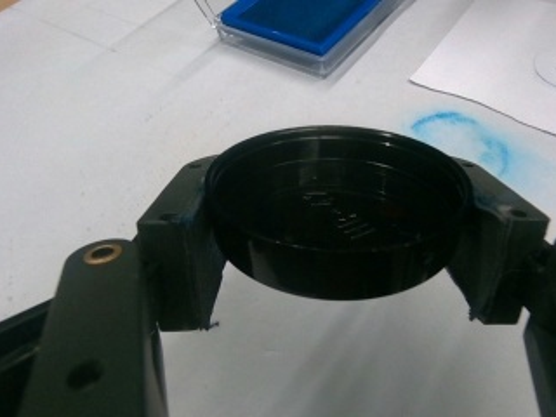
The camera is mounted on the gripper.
Q1. What is the direct line distance between the surface at x=403, y=30 and the surface at x=471, y=115?
A1. 0.082 meters

Q2. I want the one farther from the camera, the surface at x=84, y=16 or the surface at x=403, y=30.
A2. the surface at x=84, y=16

Q3. So is the surface at x=555, y=127 further from the camera than 0.3 meters, would you say? Yes or no?
A3. no

Q4. I'm trying to figure out if the surface at x=471, y=115 or the surface at x=403, y=395 is closer to the camera. Which?
A4. the surface at x=403, y=395

Q5. Given the surface at x=148, y=165 and the surface at x=308, y=351, return the one closer to the camera.
A5. the surface at x=308, y=351

Q6. How much distance lies between the surface at x=555, y=127 and the surface at x=403, y=395, point to point?
A6. 0.139 meters

Q7. What is the distance between the surface at x=308, y=351 and the surface at x=148, y=165, measured point to point?
A7. 0.128 meters

